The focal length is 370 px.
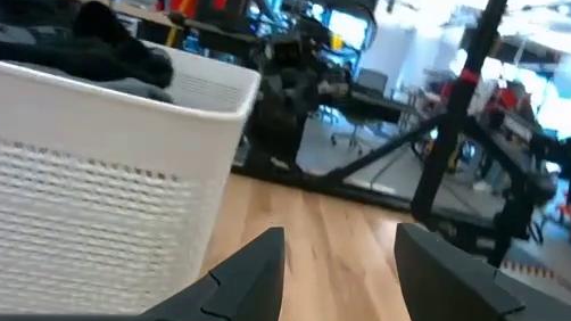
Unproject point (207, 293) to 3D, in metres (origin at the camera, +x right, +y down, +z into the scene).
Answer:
(-0.013, 0.023, 0.063)

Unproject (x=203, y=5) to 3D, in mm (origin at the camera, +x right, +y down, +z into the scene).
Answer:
(-277, -525, 1292)

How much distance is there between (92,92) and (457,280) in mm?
133

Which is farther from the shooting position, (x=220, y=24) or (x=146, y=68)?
(x=220, y=24)

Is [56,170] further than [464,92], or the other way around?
[464,92]

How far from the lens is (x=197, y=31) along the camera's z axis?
4.127 ft

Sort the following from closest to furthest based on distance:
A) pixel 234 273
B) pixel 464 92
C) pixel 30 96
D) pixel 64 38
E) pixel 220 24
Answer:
pixel 234 273 → pixel 30 96 → pixel 64 38 → pixel 464 92 → pixel 220 24

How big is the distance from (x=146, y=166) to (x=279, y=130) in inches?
24.81

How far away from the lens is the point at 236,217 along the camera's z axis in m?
0.57

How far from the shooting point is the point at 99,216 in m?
0.16

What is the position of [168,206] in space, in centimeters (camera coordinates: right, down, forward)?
(-4.9, 2.0, 16.1)

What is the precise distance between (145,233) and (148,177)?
2.7cm

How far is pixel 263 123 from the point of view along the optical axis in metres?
0.76

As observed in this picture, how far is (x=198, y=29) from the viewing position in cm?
125.4

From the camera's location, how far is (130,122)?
0.15 metres

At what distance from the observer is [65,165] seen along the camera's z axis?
15.3 cm

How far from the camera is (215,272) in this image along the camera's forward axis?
0.07 metres

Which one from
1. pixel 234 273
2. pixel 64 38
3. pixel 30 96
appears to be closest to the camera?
pixel 234 273

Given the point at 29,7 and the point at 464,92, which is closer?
the point at 29,7

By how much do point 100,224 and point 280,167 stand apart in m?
0.64

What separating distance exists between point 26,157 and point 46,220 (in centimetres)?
2.8

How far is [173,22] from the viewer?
127.0 centimetres
